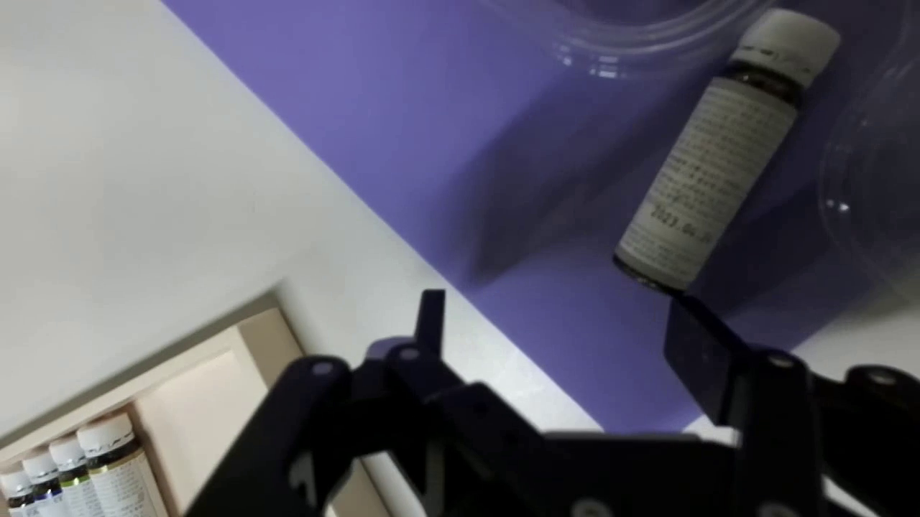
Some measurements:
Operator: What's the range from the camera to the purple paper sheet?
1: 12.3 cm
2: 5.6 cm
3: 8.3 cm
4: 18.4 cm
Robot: 4: 18.4 cm
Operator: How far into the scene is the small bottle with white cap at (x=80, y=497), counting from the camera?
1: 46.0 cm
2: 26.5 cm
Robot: 2: 26.5 cm
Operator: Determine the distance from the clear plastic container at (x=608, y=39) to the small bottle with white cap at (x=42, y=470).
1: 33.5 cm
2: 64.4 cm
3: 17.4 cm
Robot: 1: 33.5 cm
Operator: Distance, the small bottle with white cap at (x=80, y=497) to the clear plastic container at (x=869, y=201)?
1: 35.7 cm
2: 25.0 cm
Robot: 1: 35.7 cm
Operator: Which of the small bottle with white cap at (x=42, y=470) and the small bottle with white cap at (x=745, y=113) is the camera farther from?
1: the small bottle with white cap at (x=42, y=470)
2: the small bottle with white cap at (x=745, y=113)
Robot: 1: the small bottle with white cap at (x=42, y=470)
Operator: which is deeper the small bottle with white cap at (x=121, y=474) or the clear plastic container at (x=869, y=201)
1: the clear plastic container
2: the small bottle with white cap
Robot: 2: the small bottle with white cap
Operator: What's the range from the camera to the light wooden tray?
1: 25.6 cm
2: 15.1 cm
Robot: 1: 25.6 cm
